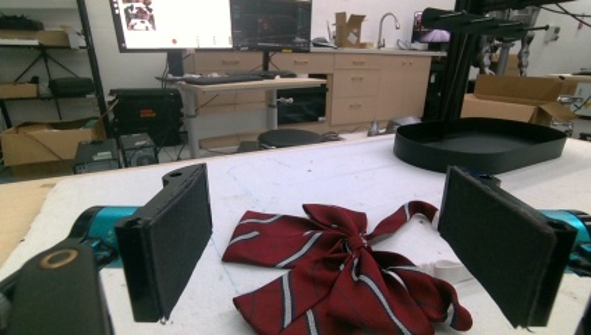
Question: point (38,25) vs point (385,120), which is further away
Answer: point (385,120)

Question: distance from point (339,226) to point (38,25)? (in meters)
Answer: 2.99

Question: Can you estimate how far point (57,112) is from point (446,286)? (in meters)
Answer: 3.12

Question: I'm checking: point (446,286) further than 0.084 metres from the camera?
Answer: Yes.

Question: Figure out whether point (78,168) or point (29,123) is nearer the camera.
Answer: point (78,168)

